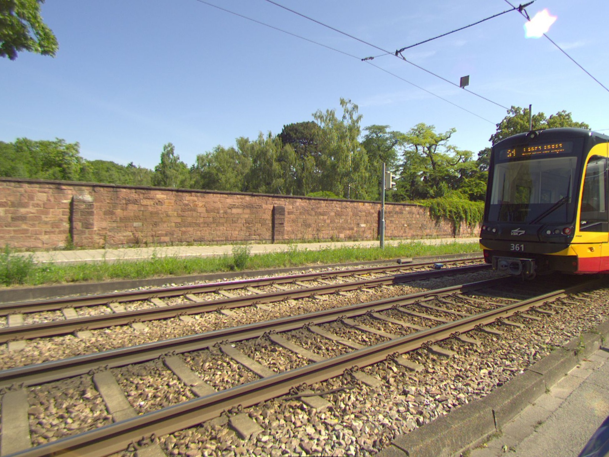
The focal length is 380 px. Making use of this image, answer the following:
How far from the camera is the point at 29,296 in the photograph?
6.60m

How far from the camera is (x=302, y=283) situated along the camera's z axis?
8.64 meters

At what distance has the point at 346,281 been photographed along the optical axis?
9171 mm

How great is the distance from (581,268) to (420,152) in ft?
143

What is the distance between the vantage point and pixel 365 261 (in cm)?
1157

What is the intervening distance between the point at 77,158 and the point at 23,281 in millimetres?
68922

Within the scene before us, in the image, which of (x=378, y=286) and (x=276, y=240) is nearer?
(x=378, y=286)

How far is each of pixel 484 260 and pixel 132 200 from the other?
36.6ft

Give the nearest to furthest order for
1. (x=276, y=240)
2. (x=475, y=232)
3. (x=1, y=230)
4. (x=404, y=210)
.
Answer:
1. (x=475, y=232)
2. (x=1, y=230)
3. (x=276, y=240)
4. (x=404, y=210)

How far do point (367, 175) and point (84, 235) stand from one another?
102 feet

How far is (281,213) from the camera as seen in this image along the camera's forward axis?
16.6m

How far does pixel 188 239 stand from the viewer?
1431 centimetres

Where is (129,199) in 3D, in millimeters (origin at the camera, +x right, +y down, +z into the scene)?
(-5892, -943, 13043)

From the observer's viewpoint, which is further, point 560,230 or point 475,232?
point 475,232

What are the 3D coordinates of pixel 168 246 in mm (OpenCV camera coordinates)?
(-4726, 618, 13424)

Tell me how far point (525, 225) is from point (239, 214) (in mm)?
10956

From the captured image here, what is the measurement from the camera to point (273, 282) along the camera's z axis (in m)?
8.53

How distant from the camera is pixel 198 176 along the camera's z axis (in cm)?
6856

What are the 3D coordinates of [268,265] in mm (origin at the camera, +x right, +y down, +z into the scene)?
(-916, 907, 9791)

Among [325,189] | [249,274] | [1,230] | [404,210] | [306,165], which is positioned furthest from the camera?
[306,165]

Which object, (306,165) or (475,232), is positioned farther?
(306,165)

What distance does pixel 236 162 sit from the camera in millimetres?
67244

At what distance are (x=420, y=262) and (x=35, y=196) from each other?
466 inches
